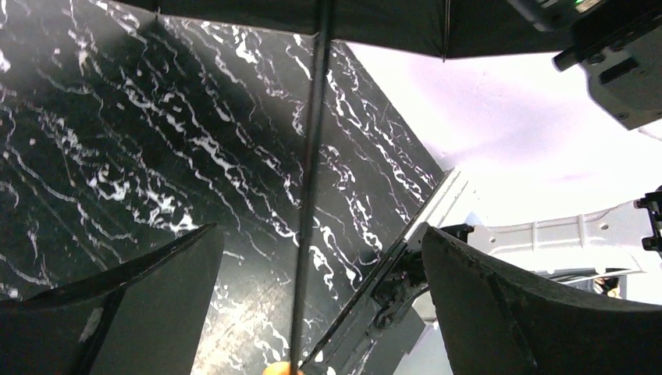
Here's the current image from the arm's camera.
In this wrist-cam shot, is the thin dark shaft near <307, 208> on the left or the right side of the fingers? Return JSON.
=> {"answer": "left"}
